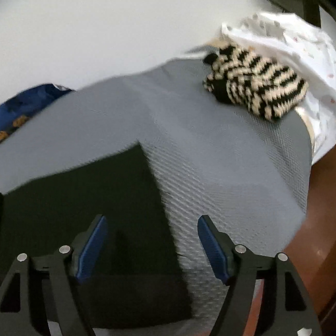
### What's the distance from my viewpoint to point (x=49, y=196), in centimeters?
14.4

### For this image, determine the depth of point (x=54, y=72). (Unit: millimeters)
350

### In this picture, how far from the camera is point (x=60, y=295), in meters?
0.034

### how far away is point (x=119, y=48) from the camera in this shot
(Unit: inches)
15.9

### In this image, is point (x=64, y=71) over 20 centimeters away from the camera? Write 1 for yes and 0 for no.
1

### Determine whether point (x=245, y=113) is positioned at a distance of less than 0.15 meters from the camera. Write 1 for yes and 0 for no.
0

